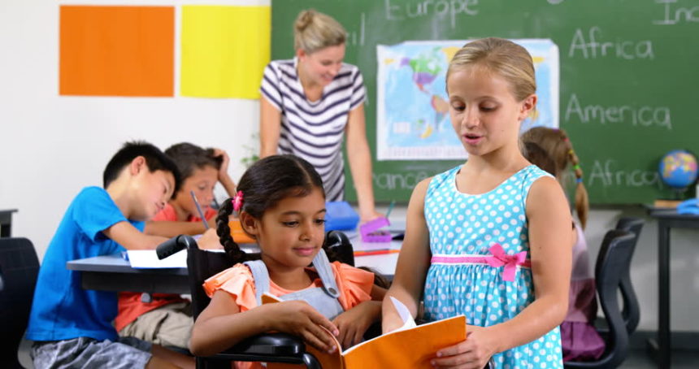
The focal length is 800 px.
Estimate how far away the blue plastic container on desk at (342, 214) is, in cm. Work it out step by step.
Endpoints: (325, 216), (359, 216)
Actual size ≈ 12.6 cm
Size in pixels = 359 − 325 = 34 px
Distance from the camera = focal length × actual size / size in pixels = 800 × 12.6 / 34 = 296.5 cm
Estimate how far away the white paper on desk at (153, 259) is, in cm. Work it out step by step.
Endpoints: (127, 259), (187, 259)
Actual size ≈ 15.3 cm
Size in pixels = 187 − 127 = 60 px
Distance from the camera = focal length × actual size / size in pixels = 800 × 15.3 / 60 = 204.0 cm
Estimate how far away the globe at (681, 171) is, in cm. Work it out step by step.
Endpoints: (658, 168), (698, 168)
Actual size ≈ 21.3 cm
Size in pixels = 698 − 658 = 40 px
Distance from the camera = focal length × actual size / size in pixels = 800 × 21.3 / 40 = 426.0 cm
